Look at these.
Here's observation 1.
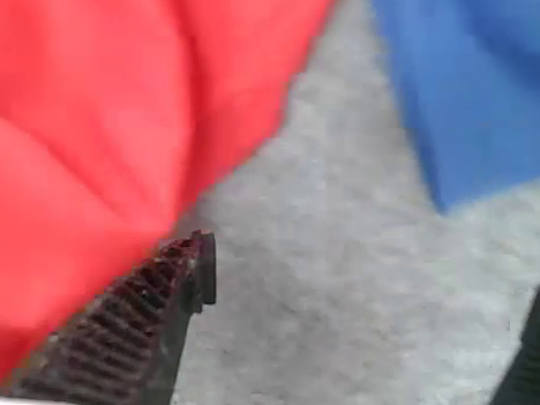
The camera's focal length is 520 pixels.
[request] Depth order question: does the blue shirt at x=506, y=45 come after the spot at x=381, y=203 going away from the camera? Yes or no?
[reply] No.
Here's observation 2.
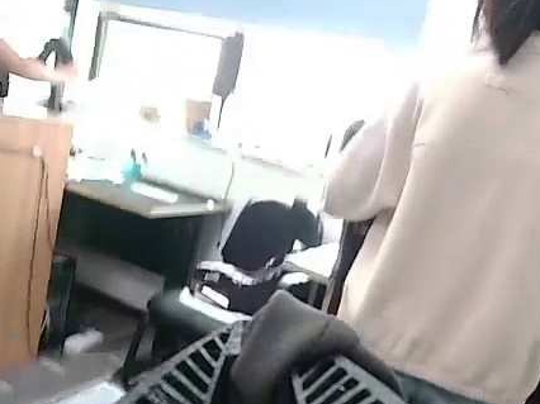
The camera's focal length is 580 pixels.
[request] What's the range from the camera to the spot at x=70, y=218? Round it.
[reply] 101 in.
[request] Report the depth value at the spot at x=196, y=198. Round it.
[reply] 97 in.
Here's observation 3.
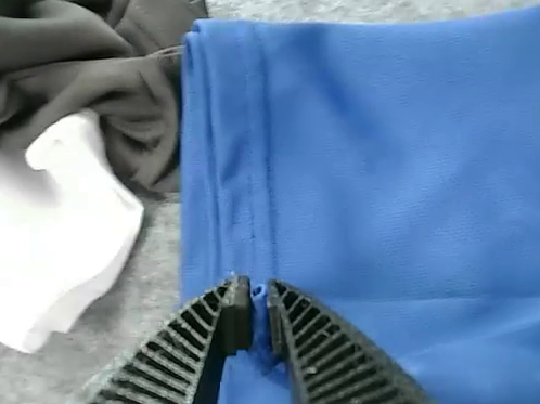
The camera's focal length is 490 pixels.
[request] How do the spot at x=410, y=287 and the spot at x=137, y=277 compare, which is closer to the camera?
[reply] The spot at x=410, y=287.
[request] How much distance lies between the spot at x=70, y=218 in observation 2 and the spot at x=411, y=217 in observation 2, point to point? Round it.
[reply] 74 in.
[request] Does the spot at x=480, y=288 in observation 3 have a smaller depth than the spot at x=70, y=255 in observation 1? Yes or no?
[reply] Yes.
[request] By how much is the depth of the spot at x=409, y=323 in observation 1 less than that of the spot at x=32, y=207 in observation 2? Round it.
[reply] 72 in.
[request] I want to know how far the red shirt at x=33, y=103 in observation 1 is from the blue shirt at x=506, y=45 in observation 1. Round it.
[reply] 6 in.
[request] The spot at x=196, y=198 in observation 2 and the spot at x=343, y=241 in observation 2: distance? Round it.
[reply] 49 in.
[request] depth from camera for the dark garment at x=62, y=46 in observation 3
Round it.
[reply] 7 in.
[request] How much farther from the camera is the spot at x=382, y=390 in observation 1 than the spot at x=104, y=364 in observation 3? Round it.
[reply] 2 in.
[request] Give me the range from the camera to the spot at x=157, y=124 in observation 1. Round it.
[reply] 7 in.
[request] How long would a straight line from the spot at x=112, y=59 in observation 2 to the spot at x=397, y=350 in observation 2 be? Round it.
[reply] 95 in.
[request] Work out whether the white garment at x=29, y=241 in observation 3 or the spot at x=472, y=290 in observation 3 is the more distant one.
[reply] The white garment at x=29, y=241 in observation 3.
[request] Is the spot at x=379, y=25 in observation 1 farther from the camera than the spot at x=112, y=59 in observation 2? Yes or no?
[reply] No.
